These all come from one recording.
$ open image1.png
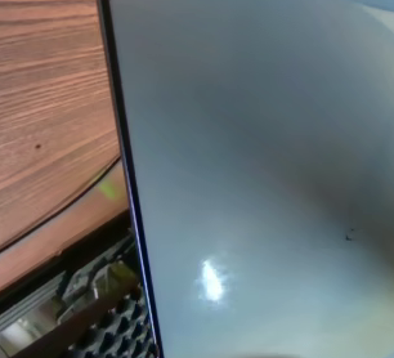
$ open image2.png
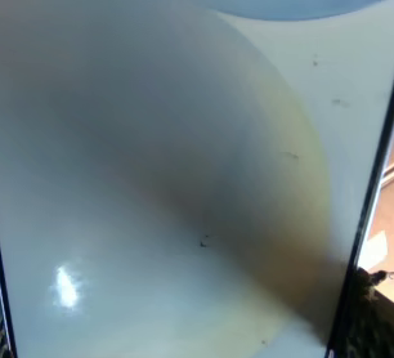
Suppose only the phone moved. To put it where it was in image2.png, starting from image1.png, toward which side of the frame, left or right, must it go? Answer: left
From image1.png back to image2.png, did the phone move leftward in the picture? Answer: yes
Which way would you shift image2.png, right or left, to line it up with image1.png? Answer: right
